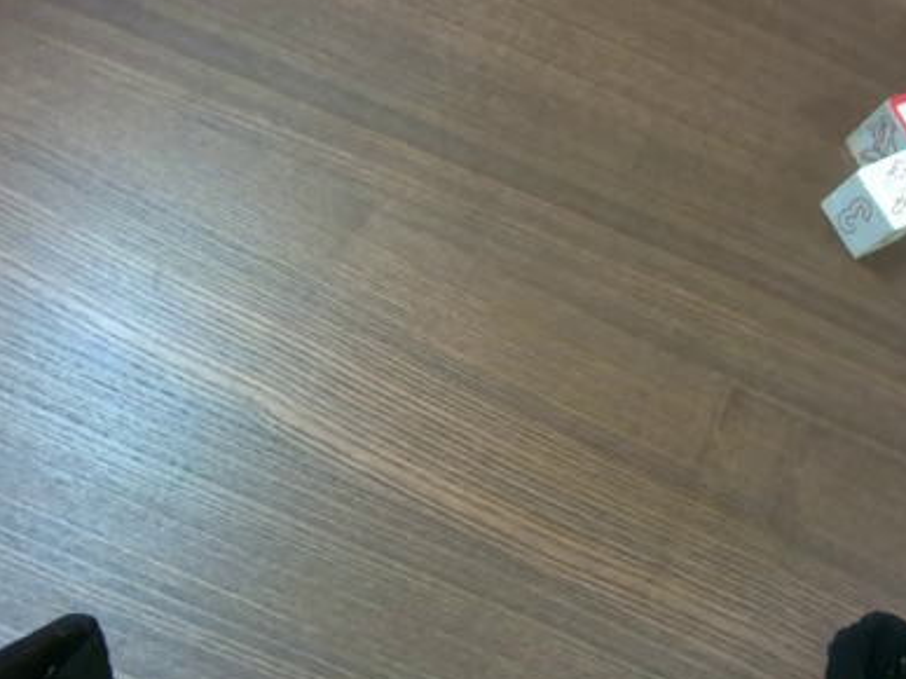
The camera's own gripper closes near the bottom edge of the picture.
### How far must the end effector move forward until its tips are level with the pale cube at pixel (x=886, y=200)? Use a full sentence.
For the fingertips to be even with the pale cube at pixel (x=886, y=200), the arm must advance 9.6 in.

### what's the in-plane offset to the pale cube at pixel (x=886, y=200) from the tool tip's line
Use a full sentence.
In its own frame, the gripper should go toward the pale cube at pixel (x=886, y=200) by 6.6 in to the right and 0.1 in up.

